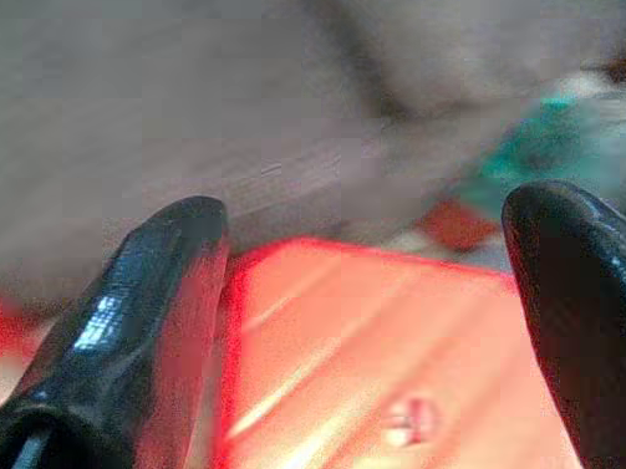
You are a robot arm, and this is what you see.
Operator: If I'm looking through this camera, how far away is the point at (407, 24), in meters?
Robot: 0.469
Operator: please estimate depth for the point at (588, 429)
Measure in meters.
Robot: 0.075
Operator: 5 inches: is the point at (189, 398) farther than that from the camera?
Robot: Nope.
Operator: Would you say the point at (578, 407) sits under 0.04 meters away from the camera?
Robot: Nope.
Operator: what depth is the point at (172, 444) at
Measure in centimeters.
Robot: 6.8
